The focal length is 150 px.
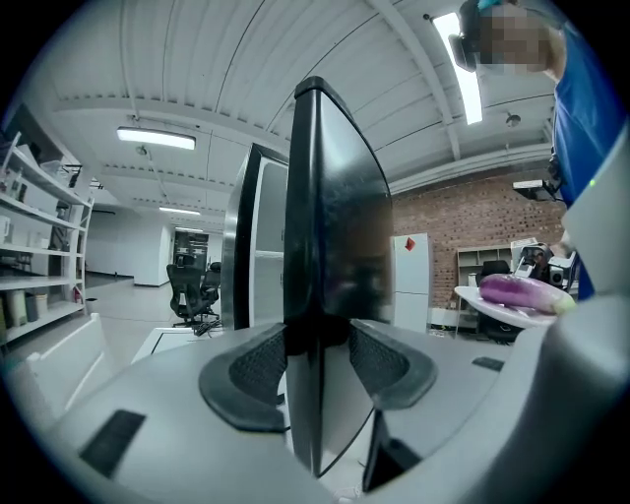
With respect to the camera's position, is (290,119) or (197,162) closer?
(290,119)

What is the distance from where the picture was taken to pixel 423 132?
1488 millimetres

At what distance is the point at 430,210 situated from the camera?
7.144 ft

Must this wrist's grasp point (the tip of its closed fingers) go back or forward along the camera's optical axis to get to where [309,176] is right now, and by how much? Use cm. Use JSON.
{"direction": "back", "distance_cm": 2.2}

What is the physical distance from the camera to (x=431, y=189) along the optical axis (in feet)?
7.07

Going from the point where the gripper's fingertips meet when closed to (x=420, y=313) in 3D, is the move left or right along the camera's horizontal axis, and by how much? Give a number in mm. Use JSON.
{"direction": "right", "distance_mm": 1427}

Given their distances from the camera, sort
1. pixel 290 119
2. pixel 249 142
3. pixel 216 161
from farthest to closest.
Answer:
pixel 216 161 > pixel 249 142 > pixel 290 119

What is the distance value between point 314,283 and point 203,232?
6.04m

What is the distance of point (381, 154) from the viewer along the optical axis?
2.10 meters

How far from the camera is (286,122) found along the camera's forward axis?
5.159ft

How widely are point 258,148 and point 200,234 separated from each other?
19.300 feet

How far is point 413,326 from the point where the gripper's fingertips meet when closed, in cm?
236.7

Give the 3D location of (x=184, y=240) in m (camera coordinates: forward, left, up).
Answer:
(4.141, 4.543, 0.332)

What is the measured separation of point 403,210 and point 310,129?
3.08 metres

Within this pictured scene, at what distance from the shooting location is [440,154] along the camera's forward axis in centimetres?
179.6

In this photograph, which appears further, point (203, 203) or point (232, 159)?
point (203, 203)

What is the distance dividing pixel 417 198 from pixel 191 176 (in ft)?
15.13

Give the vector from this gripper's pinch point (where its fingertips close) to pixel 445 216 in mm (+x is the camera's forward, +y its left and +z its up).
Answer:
(1868, -2134, 622)

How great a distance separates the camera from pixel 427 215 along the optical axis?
221.7 cm

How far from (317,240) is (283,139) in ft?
8.02

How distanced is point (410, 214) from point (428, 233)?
19.72 inches

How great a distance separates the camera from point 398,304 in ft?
6.45

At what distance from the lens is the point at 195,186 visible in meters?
2.59

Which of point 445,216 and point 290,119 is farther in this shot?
point 445,216

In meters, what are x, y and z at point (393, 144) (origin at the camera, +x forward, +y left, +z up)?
(1.847, -1.181, 1.633)

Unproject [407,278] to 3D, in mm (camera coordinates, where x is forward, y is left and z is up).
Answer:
(1913, -1295, -398)

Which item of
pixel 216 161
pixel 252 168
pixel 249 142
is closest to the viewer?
pixel 252 168
